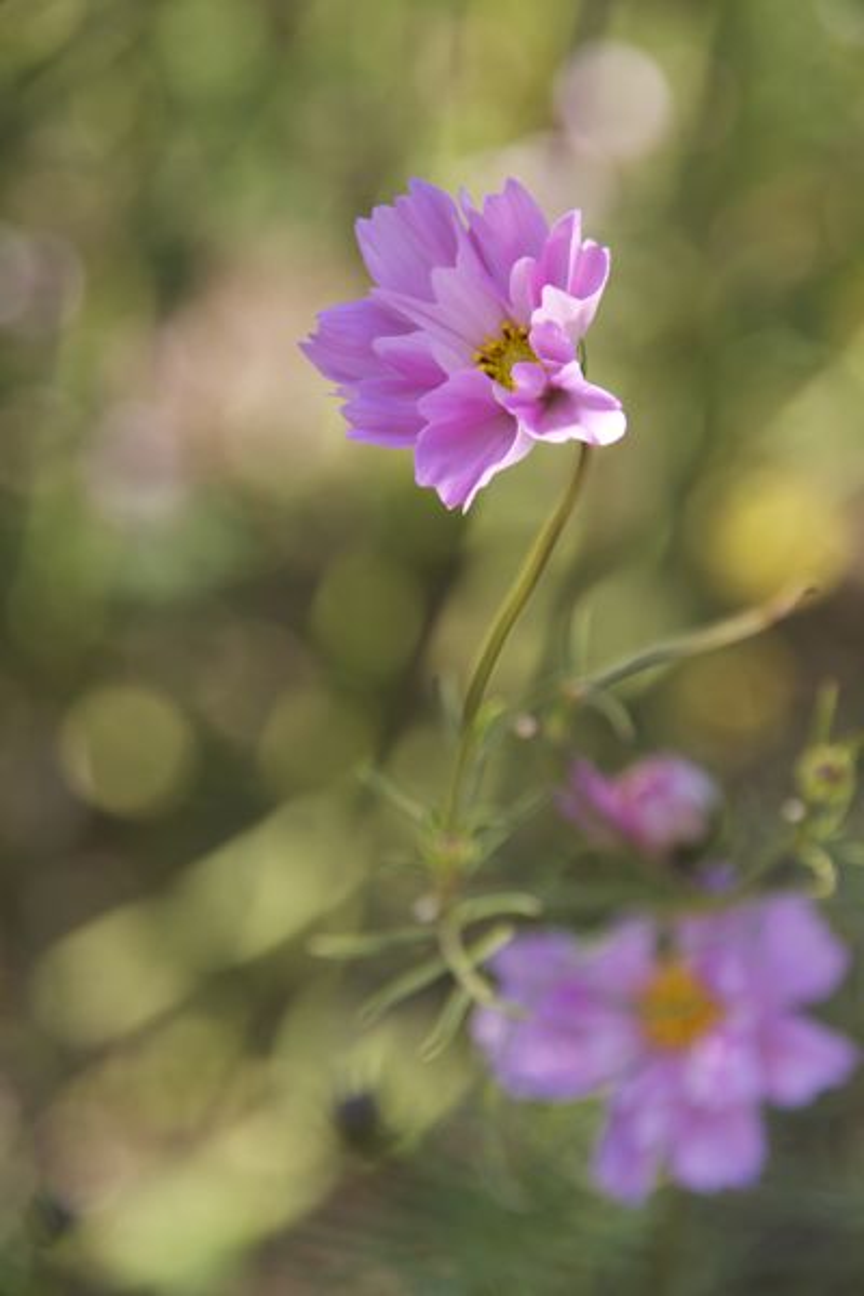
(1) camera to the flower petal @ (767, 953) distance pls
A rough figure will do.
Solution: 0.52 m
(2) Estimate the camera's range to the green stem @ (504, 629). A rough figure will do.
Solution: 0.41 m
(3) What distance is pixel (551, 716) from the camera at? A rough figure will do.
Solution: 0.47 m
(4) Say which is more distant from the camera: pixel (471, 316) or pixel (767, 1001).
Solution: pixel (767, 1001)
